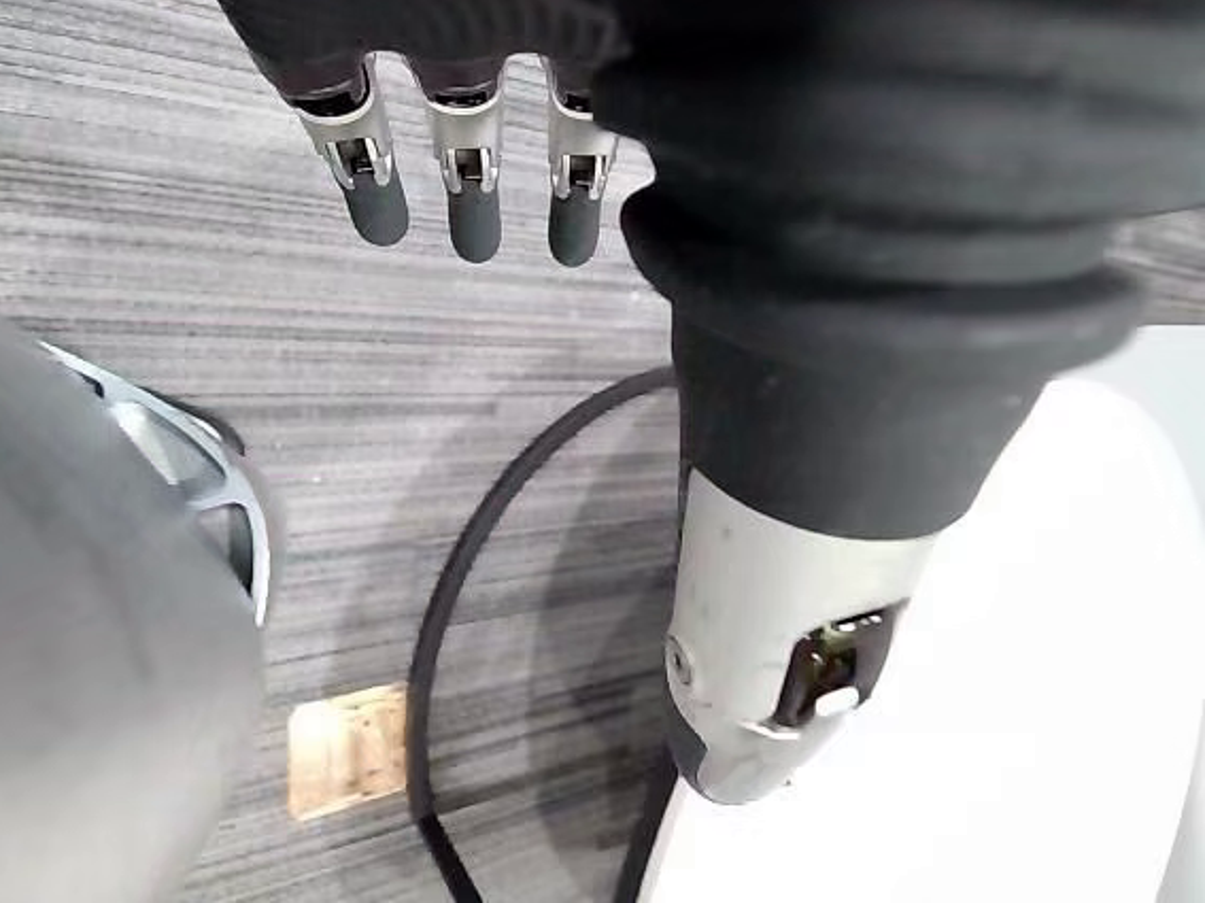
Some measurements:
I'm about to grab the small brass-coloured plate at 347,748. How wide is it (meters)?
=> About 0.109 m, judging by the image.
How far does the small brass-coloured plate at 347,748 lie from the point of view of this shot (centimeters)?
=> The small brass-coloured plate at 347,748 sits about 63.2 cm away.
